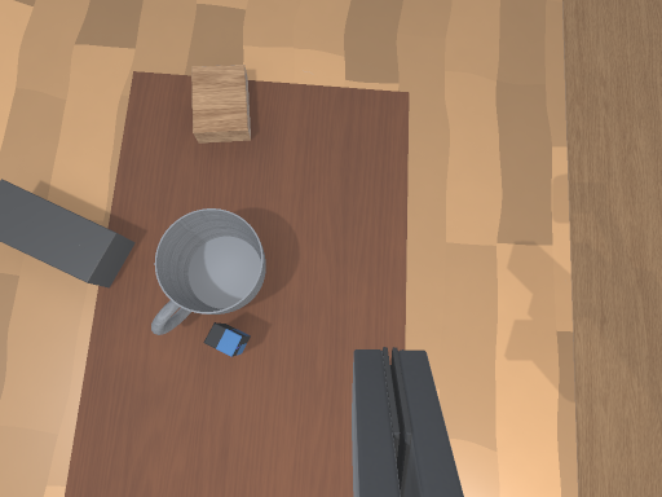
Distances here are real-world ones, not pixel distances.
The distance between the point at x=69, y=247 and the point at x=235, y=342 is 17.0 cm.
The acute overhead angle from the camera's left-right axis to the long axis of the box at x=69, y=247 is 25°.
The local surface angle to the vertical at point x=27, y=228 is 90°.
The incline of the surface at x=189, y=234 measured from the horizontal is 85°.
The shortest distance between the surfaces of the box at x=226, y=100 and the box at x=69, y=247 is 12.0 cm.
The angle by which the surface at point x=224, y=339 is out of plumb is 90°.
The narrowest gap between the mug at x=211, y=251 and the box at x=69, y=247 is 5.1 cm.
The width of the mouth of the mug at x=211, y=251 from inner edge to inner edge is 8.4 cm.
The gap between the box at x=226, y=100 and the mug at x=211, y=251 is 9.6 cm.
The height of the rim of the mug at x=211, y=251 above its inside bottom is 6.9 cm.
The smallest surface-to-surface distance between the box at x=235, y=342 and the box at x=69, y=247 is 11.6 cm.
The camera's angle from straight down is 12°.
